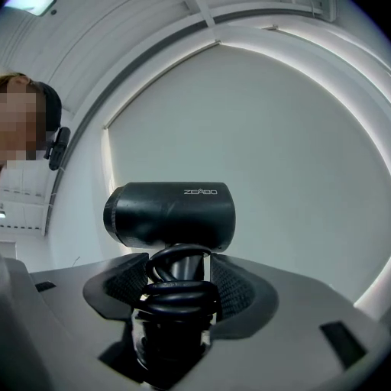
Prompt: From this vantage point, how far off is the spot at pixel (236, 117)? In mm, please. No need to be exact. Leave out the unit.
Response: 506

Prompt: Estimate how far from the lens the spot at pixel (98, 207) is. In mm, please. No need to be exact. Leave out the unit.
Response: 619

Prompt: When you look at this picture and think about how far things are from the camera, which would you say is nearer, the spot at pixel (83, 243) or the spot at pixel (256, 161)?
Response: spot at pixel (256, 161)

Prompt: From where the camera stands, is the spot at pixel (110, 131) or the spot at pixel (157, 89) closer?
Response: spot at pixel (157, 89)

Prompt: Is the camera more than 200 mm away from the spot at pixel (266, 245)? True or false?
Response: true

